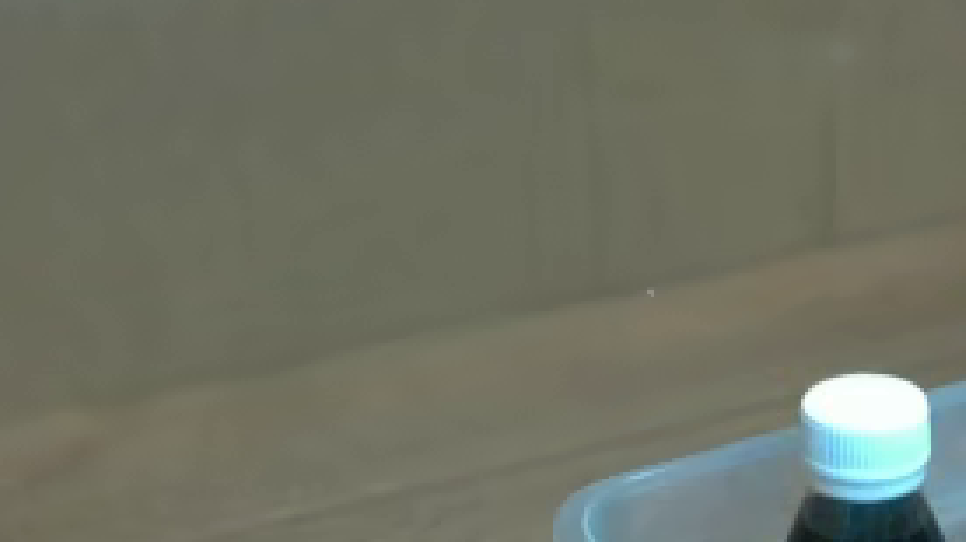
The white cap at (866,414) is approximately 0.028 m in width.
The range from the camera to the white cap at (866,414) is 0.268 m.
